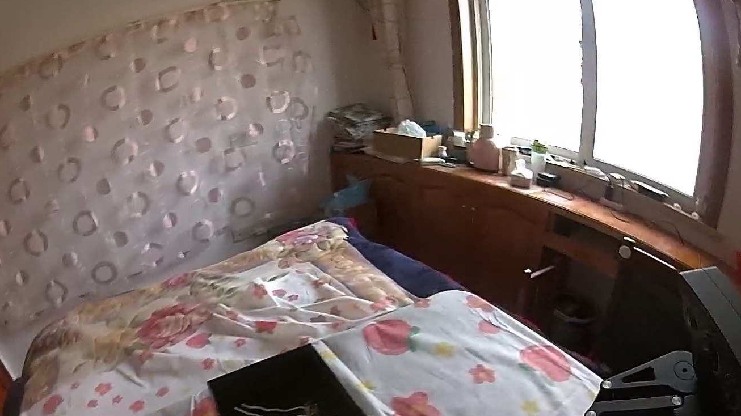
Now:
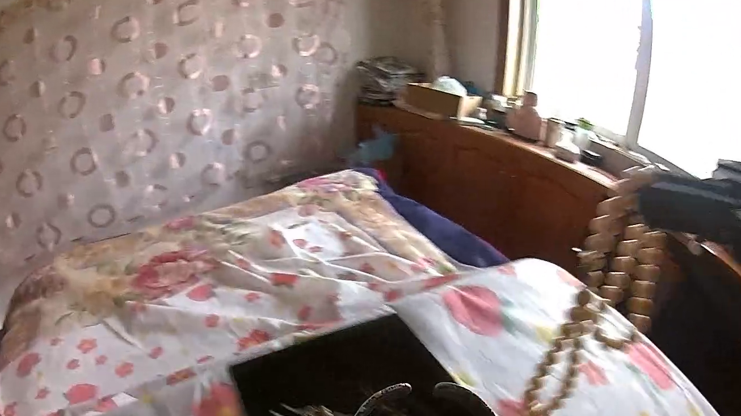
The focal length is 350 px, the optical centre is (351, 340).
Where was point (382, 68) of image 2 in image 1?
[350, 117]
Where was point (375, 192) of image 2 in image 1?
[345, 240]
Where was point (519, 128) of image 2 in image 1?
[477, 162]
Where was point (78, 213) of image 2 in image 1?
[82, 270]
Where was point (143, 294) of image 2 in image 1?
[149, 344]
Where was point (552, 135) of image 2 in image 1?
[508, 163]
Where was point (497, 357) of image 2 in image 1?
[398, 369]
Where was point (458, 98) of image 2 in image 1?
[420, 140]
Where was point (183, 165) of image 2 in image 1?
[175, 224]
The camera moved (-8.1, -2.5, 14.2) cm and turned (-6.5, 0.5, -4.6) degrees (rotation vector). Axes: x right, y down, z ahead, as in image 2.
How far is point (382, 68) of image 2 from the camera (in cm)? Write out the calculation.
In image 1: (350, 117)
Lens distortion: too large to triangulate
Estimated depth ≈ 160.0 cm
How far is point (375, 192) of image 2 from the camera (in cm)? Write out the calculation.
In image 1: (345, 240)
Lens distortion: too large to triangulate
Estimated depth ≈ 118.1 cm
